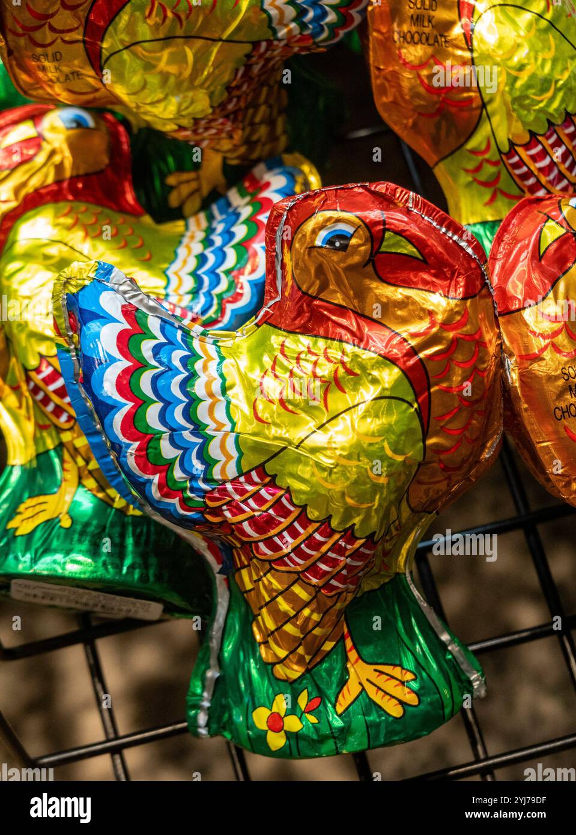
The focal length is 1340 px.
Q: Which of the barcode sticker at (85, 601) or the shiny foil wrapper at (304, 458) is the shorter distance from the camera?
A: Pretty sure it's the shiny foil wrapper.
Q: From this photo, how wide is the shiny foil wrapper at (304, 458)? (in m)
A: Around 0.07 m across.
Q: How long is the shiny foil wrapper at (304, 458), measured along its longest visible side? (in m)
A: About 0.10 m, I think.
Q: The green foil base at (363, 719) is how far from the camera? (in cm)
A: Somewhere near 24 cm.
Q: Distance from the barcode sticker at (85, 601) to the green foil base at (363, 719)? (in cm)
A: My estimate is 6 cm.
